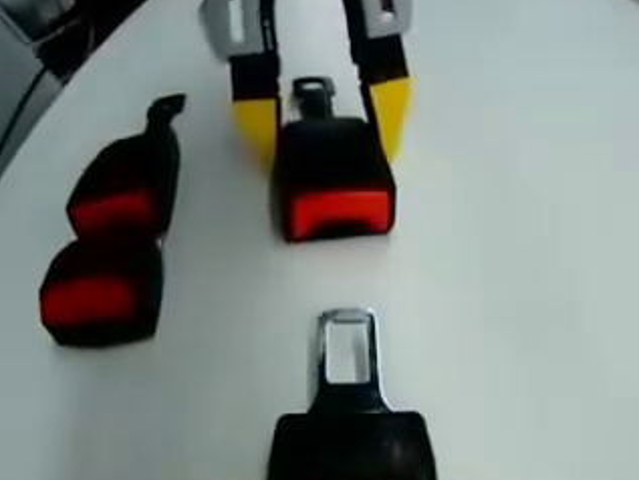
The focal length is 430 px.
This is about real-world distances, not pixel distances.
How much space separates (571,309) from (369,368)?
3.90 inches

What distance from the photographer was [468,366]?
150 millimetres

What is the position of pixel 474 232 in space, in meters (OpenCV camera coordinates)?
(0.074, -0.005, 0.197)

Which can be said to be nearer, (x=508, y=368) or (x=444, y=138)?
(x=508, y=368)

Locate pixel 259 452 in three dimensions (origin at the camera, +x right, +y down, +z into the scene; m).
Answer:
(-0.021, 0.071, 0.131)

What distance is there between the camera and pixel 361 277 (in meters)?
0.180

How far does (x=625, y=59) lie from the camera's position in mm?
409

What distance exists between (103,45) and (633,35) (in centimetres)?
79.5

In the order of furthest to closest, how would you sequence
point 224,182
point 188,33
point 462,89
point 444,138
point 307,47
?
point 188,33 → point 307,47 → point 462,89 → point 444,138 → point 224,182

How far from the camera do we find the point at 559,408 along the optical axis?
13.5 centimetres

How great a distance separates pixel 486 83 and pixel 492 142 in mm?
91

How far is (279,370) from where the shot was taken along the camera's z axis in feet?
0.501

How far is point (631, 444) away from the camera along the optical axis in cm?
12.0

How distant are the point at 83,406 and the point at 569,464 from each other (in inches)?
7.46

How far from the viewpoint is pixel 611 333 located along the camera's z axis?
15.5 centimetres

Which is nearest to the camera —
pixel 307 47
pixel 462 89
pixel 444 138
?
pixel 444 138

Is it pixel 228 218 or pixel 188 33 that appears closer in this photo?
pixel 228 218

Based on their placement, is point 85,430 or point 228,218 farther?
point 228,218

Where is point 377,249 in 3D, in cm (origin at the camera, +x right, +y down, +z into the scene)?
(2.6, 0.4, 19.1)

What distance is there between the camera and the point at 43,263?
0.652 feet

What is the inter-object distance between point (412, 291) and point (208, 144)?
0.518 feet

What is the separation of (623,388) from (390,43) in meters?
0.183

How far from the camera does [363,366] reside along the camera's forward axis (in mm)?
146
